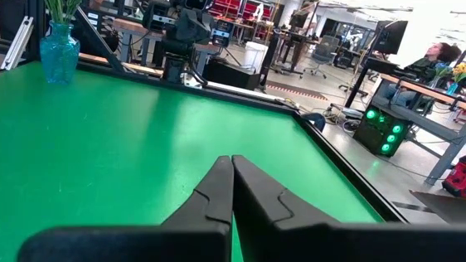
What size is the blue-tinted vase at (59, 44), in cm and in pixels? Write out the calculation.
Physical span ~ 12.5 cm
Endpoints: (54, 82), (63, 24)
Span in pixels = sqrt((63 - 54)**2 + (82 - 24)**2) = 59 px
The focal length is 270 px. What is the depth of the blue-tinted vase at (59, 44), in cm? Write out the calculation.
Distance = focal length * physical span / span in pixels = 270 * 12.5 / 59 = 57.2 cm
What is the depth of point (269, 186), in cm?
7.5
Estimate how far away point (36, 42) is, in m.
0.677
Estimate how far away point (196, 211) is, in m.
0.063
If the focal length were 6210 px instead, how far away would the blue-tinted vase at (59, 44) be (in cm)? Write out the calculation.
Distance = focal length * physical span / span in pixels = 6210 * 12.5 / 59 = 1315.7 cm
